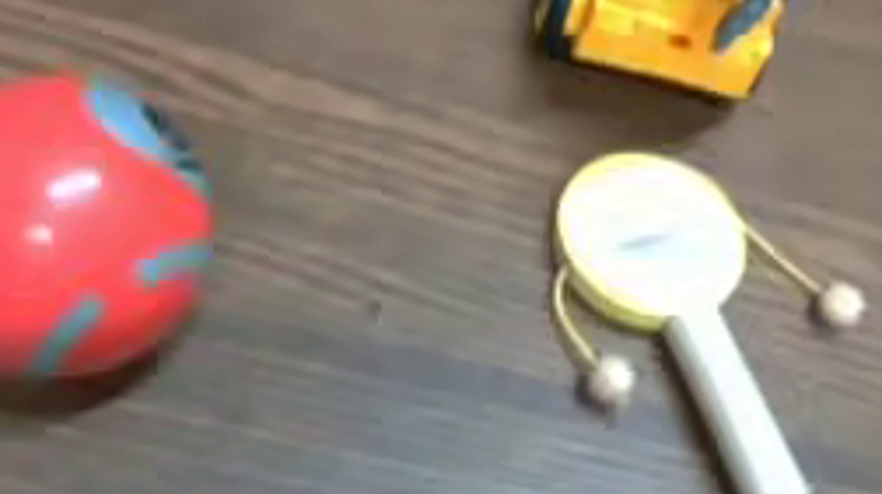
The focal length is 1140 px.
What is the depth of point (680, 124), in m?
0.331
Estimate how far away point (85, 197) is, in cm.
20.4
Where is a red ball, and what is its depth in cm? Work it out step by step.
Pixel: (50, 236)
Opposite edges: (52, 75), (52, 373)
Span in the image = 373 - 75 = 298 px
Actual span ~ 5.6 cm
Distance = focal length * actual span / span in the image = 1140 * 5.6 / 298 = 21.4 cm
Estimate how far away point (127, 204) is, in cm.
20.8
